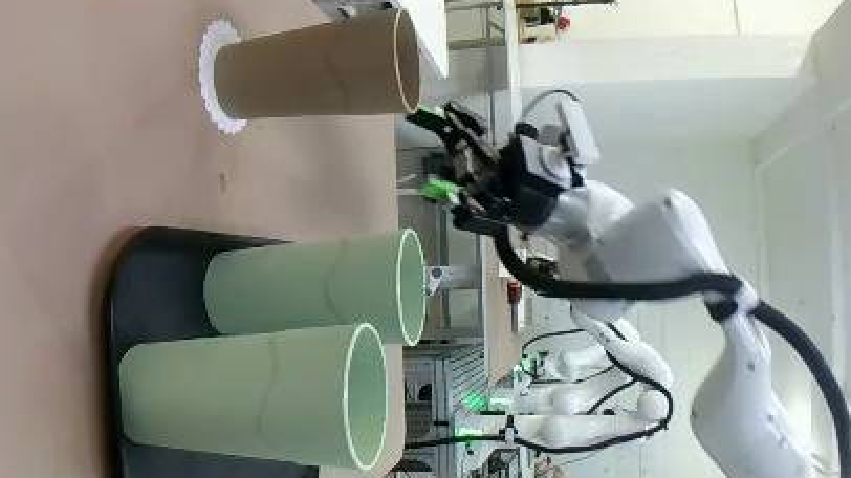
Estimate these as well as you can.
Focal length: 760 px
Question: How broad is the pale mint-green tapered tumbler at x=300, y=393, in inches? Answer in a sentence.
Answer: Side to side, the width of the pale mint-green tapered tumbler at x=300, y=393 is about 2.7 inches.

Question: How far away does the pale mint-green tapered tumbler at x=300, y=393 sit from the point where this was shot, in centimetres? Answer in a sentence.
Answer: From the lens, the pale mint-green tapered tumbler at x=300, y=393 is about 40.7 centimetres away.

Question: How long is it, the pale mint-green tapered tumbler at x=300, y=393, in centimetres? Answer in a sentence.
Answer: The real-world length of the pale mint-green tapered tumbler at x=300, y=393 comes to approximately 17.0 centimetres.

